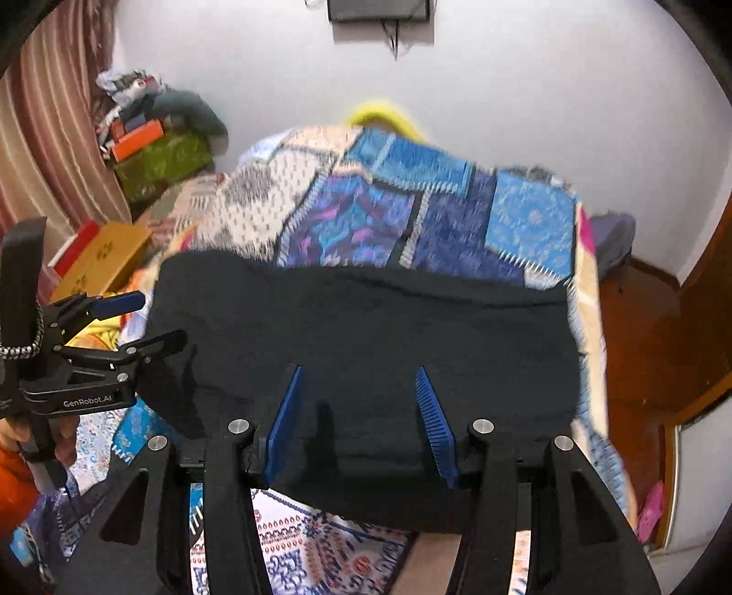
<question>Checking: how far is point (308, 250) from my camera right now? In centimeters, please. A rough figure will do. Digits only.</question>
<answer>36</answer>
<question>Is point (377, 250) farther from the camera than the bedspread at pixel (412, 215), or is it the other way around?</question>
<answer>bedspread at pixel (412, 215)</answer>
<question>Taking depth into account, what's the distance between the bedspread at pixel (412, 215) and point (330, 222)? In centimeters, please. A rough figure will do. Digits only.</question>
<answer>13</answer>
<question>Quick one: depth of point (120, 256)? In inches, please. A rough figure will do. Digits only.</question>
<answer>21</answer>
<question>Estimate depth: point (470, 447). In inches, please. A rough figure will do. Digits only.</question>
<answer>3</answer>
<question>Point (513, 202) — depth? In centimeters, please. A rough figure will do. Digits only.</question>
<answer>43</answer>
